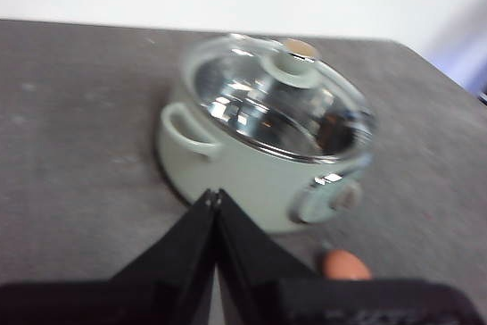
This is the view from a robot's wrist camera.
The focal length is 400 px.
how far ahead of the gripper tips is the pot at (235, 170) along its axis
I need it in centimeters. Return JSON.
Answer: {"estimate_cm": 23.5}
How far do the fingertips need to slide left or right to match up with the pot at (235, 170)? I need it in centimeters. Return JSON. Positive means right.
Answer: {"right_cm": 2.0}
